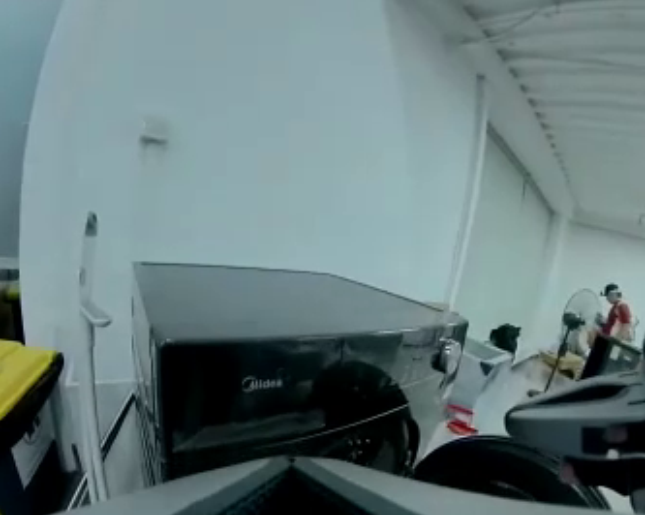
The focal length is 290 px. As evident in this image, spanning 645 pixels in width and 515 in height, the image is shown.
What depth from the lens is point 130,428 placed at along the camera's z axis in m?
0.673

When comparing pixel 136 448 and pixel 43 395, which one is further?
pixel 136 448

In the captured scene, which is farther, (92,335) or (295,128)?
(295,128)

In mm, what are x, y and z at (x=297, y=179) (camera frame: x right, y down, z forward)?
(-95, -311, 1150)

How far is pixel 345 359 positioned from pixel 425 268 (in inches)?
63.99

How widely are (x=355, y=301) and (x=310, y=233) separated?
27.49 inches

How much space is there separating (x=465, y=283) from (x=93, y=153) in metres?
2.837

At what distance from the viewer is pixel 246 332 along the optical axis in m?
0.281

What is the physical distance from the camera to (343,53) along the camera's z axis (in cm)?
120.8

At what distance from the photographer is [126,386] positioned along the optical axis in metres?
0.642

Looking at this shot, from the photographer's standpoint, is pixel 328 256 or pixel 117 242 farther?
pixel 328 256

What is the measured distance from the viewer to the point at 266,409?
0.280 metres

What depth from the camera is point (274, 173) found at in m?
1.082

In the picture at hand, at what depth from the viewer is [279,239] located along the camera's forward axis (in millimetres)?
1139

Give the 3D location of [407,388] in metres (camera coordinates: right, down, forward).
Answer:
(0.144, 0.208, 0.439)

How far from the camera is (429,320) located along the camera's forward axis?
49.5cm

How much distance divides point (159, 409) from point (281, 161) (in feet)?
3.320
